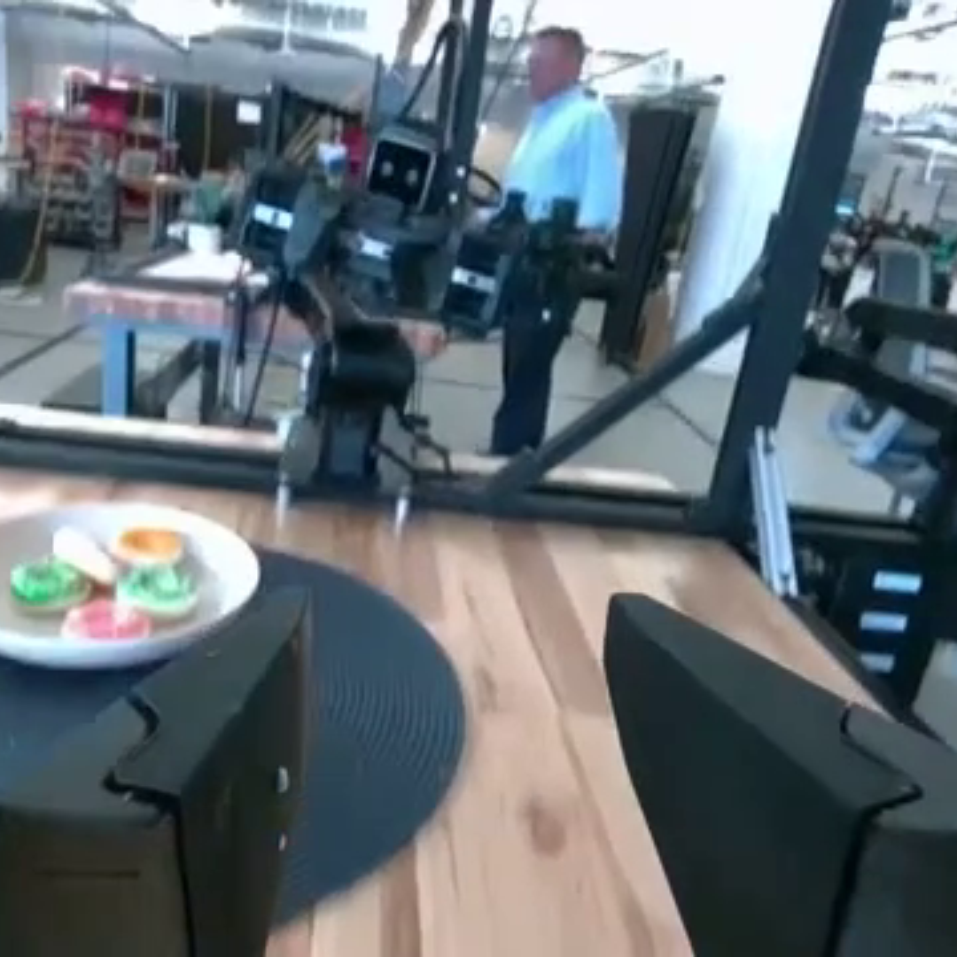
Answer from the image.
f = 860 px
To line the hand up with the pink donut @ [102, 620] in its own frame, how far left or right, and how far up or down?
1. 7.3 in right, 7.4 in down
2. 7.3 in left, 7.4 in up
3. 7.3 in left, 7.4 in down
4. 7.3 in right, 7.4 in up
3.
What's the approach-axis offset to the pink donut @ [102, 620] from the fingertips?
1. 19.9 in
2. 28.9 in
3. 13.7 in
3.
